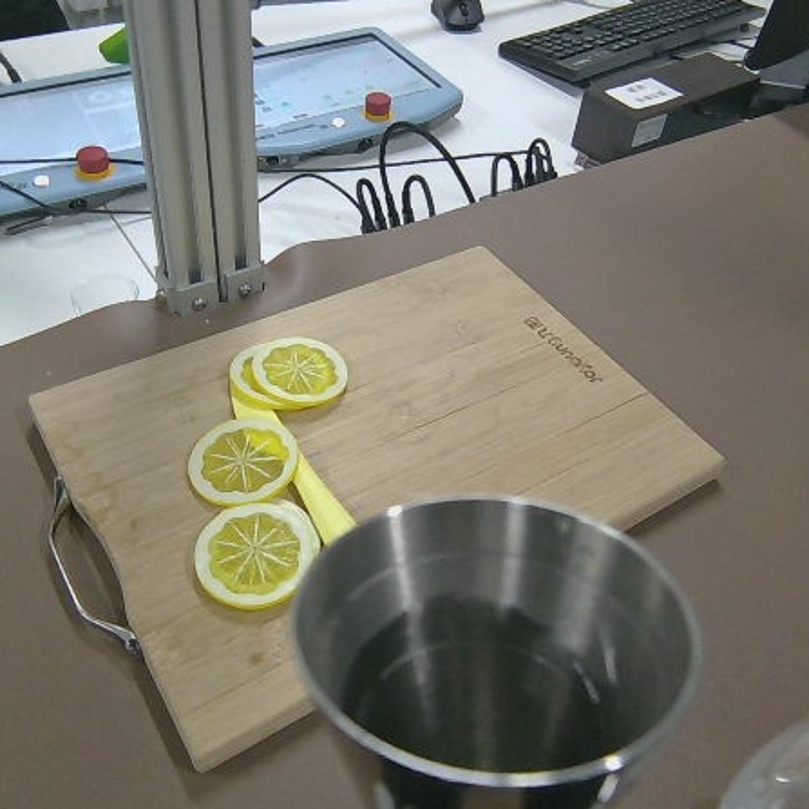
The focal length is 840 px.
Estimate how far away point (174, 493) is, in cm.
43.9
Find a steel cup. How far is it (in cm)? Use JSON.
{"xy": [498, 652], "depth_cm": 22.4}
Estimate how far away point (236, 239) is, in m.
0.545
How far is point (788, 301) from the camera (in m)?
0.628
